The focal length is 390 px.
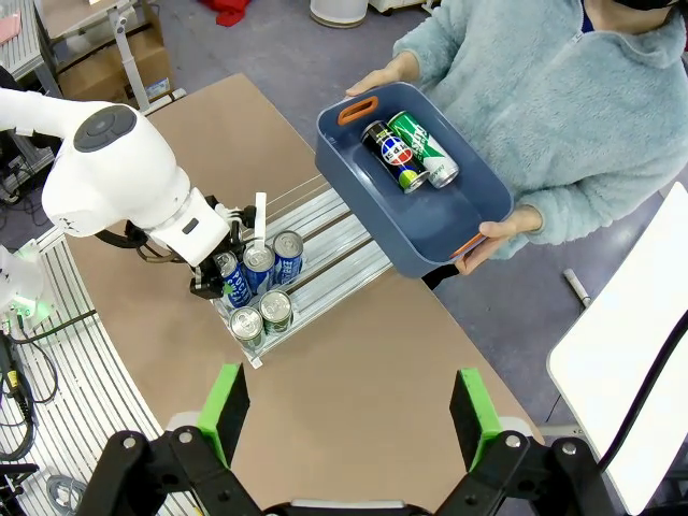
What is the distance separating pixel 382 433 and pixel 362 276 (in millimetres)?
312

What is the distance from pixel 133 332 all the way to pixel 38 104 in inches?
18.66

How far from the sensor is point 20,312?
71.6 centimetres

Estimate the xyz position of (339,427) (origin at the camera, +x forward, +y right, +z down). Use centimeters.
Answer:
(67.5, -0.7, 29.6)

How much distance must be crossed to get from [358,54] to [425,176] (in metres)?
2.021

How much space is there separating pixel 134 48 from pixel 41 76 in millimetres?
554

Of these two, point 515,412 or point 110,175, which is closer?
point 110,175

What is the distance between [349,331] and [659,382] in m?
0.946

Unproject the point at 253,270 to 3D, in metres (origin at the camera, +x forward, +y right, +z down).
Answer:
(0.591, -0.140, 0.005)

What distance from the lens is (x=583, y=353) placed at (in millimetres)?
813

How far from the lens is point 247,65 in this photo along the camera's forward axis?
2.069 metres

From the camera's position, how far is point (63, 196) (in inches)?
12.79

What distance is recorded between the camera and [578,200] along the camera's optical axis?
0.576m

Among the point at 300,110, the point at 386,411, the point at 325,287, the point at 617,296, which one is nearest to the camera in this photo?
the point at 386,411

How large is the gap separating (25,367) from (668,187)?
4172 mm

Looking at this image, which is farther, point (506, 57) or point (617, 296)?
point (617, 296)

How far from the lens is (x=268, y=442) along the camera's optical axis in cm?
64.8

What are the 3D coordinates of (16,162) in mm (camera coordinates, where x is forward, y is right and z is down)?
(1410, -1661, -530)

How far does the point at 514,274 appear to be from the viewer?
6.258ft

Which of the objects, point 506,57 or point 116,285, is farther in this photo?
point 116,285

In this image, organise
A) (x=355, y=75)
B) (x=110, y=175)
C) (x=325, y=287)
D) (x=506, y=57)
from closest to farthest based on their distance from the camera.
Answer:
1. (x=110, y=175)
2. (x=506, y=57)
3. (x=325, y=287)
4. (x=355, y=75)

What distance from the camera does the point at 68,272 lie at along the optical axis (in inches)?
31.91

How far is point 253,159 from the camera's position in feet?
2.779
